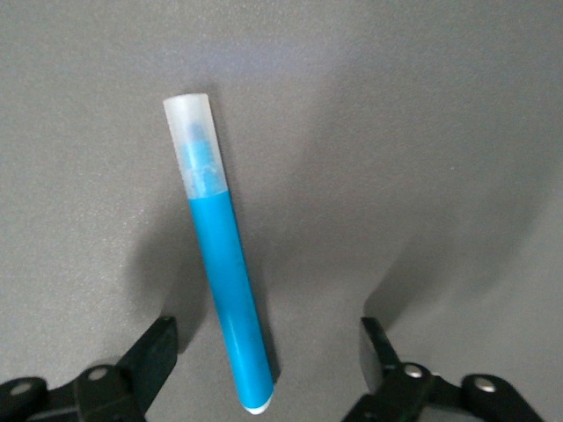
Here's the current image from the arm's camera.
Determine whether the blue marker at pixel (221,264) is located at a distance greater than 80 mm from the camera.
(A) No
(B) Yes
B
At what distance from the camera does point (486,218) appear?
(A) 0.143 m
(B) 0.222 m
A
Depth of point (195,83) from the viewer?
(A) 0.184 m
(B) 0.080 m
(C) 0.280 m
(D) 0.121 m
D
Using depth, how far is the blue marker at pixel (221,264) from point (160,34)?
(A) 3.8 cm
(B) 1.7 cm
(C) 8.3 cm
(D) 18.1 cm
C
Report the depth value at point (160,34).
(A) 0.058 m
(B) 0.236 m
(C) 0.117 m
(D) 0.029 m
C
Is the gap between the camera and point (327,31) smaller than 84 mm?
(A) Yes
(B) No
B
